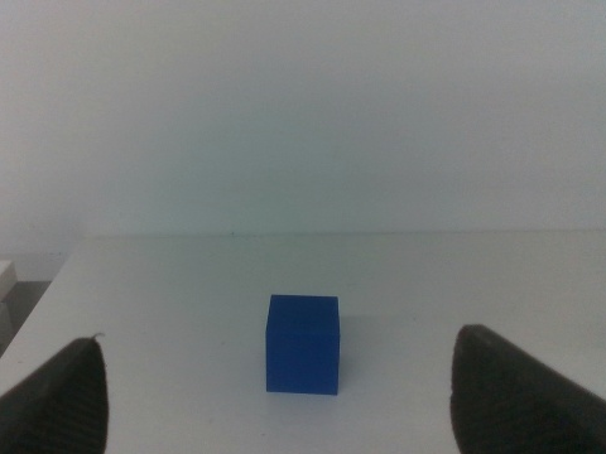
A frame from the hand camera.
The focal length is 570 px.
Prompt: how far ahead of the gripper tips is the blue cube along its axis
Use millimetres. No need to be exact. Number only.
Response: 251

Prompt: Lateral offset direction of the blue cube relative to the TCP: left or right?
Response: right

